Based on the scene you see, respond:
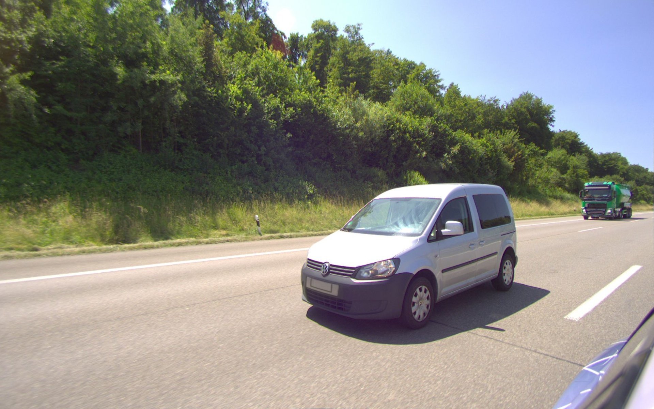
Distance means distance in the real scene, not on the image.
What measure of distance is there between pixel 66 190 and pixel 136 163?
3.80 metres

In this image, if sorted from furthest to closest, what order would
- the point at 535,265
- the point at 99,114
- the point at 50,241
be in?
the point at 99,114
the point at 50,241
the point at 535,265

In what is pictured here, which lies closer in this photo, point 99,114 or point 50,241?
point 50,241

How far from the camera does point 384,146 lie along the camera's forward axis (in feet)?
104

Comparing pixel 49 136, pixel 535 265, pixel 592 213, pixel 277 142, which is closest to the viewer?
pixel 535 265

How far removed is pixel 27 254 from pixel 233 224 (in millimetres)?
8195

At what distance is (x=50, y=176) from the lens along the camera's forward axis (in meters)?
14.4

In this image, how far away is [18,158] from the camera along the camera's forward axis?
14749mm

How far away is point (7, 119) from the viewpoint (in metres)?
14.7

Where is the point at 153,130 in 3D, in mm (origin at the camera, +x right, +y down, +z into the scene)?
(-9807, -3934, 19615)

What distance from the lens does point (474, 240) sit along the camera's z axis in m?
4.94

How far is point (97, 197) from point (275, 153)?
1152 centimetres

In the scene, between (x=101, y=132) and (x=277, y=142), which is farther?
(x=277, y=142)

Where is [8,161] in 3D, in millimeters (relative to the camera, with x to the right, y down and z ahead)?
(-13310, -1611, 14327)

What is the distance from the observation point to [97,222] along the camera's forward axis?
42.9ft

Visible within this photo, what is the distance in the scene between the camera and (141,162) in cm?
1738

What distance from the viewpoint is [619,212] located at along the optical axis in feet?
111

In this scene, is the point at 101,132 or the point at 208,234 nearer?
the point at 208,234

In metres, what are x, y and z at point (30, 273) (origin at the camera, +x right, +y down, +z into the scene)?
(-6.10, 1.47, 7.07)

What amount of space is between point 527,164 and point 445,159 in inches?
930

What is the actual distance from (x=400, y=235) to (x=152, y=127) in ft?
60.9

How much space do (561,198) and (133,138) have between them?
214 ft

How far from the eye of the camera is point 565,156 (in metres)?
74.1
